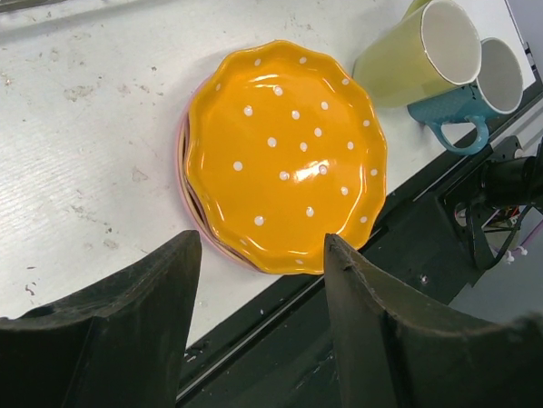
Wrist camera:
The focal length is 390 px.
Carrying the blue-handled mug at pixel 484,99 to the orange scalloped dotted plate at pixel 286,160 means a horizontal move to the left in the frame.
To reach the horizontal middle of the picture, the pale-yellow mug at pixel 419,62 must slide left.
In this shot, the vertical image direction of the pale-yellow mug at pixel 419,62 with respect to the orange scalloped dotted plate at pixel 286,160 is up.
